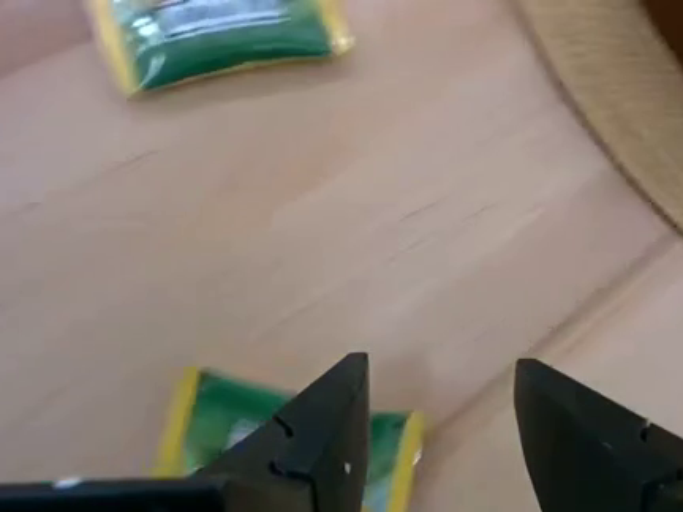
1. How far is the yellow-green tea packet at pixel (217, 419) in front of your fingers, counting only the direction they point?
It's 2.3 centimetres.
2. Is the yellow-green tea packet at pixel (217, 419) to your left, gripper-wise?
Yes
